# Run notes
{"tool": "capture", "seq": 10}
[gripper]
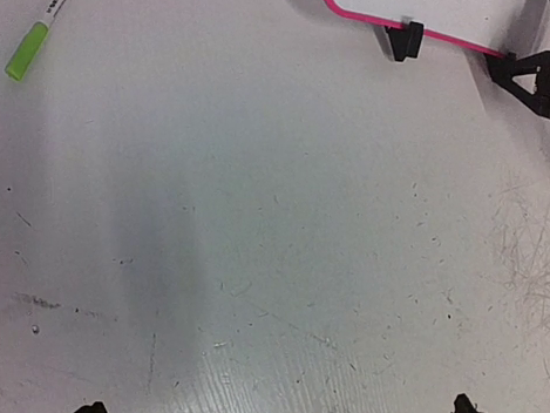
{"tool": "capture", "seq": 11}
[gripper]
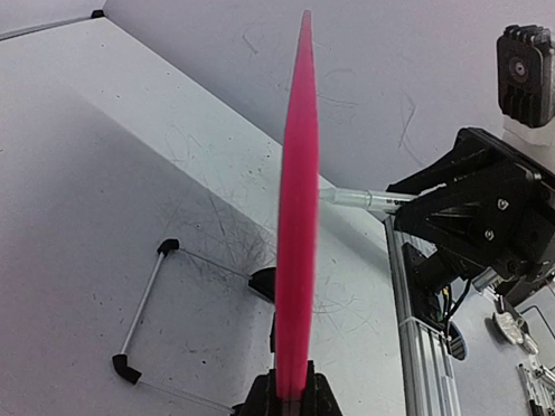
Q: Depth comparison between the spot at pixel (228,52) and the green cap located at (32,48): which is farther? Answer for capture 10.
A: The spot at pixel (228,52)
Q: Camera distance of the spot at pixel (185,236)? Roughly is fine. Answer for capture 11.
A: 15 inches
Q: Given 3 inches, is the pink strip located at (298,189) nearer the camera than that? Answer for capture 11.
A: Yes
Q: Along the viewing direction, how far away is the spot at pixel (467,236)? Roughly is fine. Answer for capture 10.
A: 12 inches
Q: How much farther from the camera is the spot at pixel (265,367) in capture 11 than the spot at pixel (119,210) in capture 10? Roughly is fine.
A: 5 inches
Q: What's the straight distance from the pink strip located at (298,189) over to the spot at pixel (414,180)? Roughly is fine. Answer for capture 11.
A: 6 inches
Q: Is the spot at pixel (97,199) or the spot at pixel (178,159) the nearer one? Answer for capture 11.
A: The spot at pixel (97,199)
